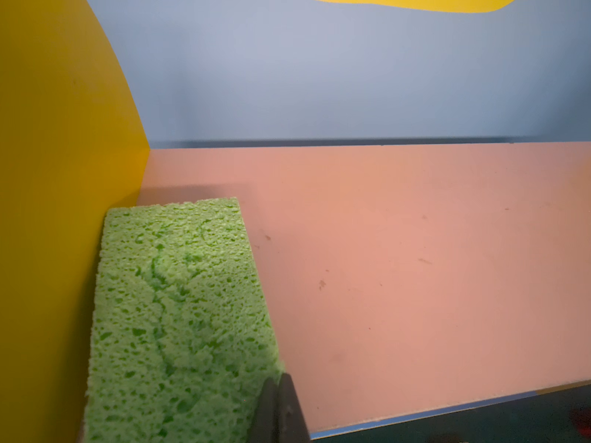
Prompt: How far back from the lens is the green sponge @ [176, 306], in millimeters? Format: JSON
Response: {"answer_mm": 95}

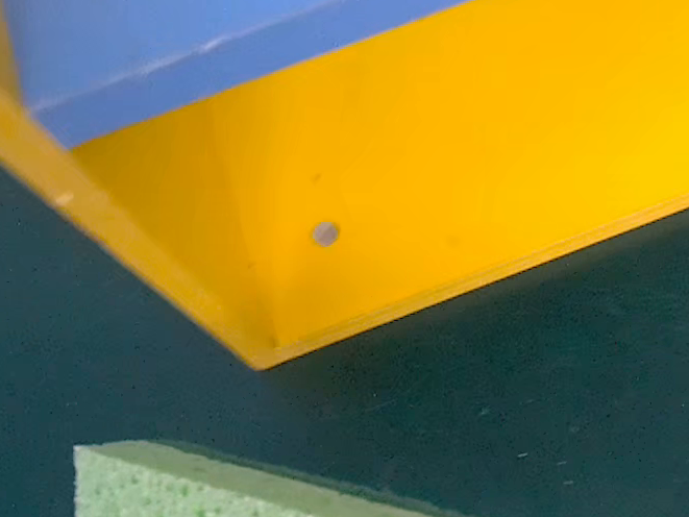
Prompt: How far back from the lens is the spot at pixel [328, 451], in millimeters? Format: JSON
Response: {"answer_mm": 271}

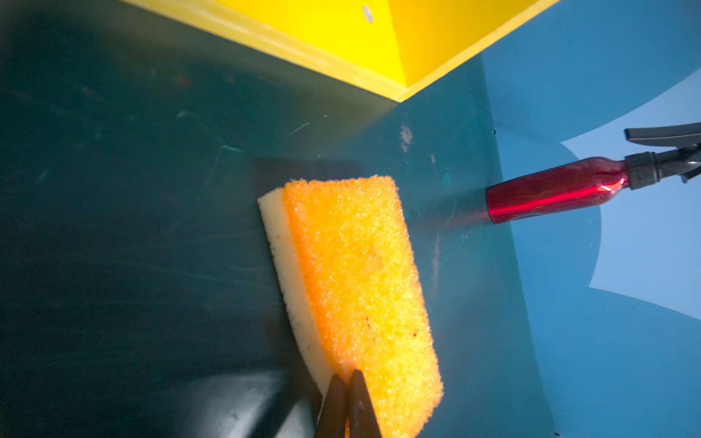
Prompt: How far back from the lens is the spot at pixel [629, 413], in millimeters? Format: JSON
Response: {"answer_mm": 366}

